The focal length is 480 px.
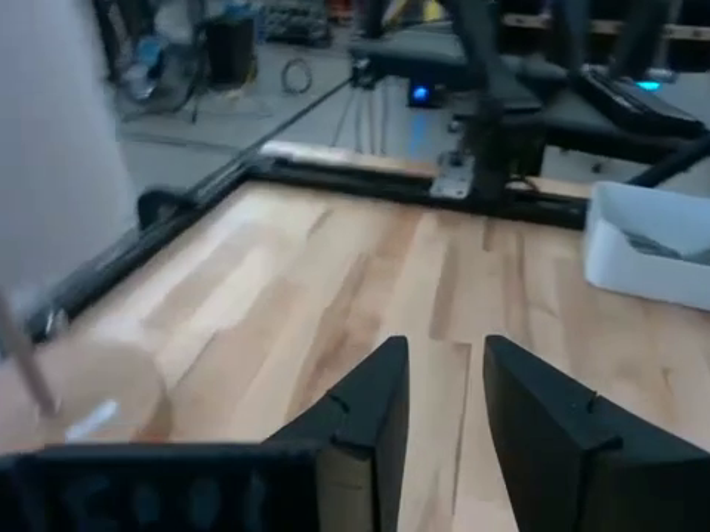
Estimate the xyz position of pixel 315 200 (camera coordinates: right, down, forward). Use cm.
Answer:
(-5.3, -9.3, 69.0)

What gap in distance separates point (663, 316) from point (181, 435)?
1.552 feet

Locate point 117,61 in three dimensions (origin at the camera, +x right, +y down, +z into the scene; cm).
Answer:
(-180.9, -157.4, 386.9)

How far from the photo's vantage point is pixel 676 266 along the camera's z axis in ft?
1.543

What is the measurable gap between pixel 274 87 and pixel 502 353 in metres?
4.638

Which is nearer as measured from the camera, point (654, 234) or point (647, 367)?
point (647, 367)

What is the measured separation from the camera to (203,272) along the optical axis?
534mm

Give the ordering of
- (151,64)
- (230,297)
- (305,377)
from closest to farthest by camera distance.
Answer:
1. (305,377)
2. (230,297)
3. (151,64)

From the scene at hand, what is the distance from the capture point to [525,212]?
2.134 feet

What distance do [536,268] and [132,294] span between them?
17.37 inches

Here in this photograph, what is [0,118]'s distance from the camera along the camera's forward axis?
0.634 ft

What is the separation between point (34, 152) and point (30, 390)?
0.183 m

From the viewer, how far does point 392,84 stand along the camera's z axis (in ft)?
3.478

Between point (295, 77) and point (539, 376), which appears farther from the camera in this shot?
point (295, 77)

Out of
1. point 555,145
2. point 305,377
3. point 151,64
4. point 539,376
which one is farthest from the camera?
point 151,64

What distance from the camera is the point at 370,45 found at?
1.021 m

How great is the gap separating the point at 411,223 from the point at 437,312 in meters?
0.191

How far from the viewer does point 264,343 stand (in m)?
0.442

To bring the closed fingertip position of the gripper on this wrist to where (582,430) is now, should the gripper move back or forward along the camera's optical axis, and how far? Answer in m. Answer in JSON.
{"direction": "back", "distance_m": 0.047}

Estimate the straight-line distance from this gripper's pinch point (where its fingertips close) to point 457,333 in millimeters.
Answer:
359

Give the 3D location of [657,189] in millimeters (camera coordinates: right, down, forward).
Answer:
(376, -95, 559)

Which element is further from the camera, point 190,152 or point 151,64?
point 151,64

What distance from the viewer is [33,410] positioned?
33.4 centimetres

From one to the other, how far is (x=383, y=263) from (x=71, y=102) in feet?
1.232

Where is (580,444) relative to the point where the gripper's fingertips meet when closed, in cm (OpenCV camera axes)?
(0.7, 0.3, -5.0)

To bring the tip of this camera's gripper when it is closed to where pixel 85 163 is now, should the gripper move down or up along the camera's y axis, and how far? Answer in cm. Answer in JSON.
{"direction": "up", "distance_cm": 6.8}

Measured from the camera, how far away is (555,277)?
0.540m
